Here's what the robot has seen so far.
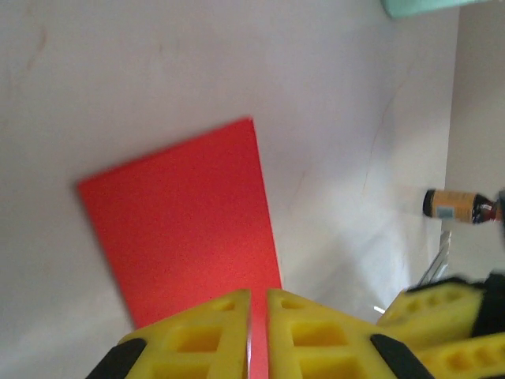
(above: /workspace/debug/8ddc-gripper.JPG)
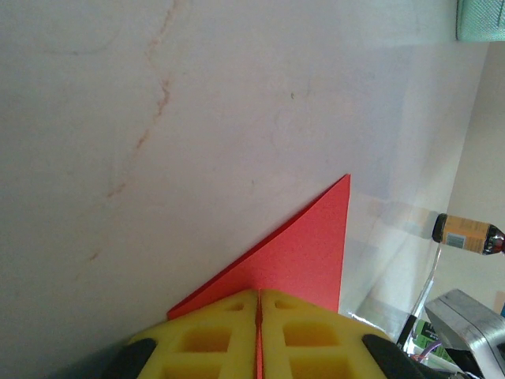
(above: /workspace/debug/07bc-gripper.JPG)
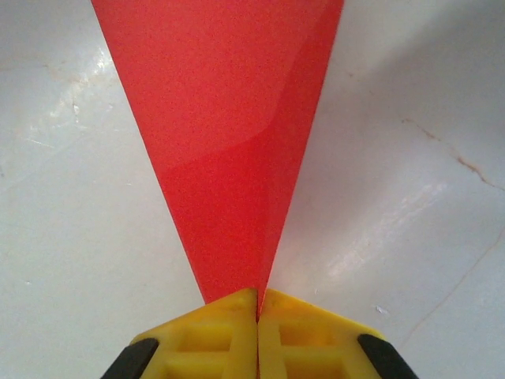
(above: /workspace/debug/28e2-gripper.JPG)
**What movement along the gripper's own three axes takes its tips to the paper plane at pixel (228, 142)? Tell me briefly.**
Estimate: 0.01 meters left, 0.04 meters up and 0.03 meters forward.

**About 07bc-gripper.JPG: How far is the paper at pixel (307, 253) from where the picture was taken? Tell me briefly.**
Looks like 0.12 meters.

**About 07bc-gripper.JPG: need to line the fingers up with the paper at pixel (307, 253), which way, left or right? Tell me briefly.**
Going by the photo, right.

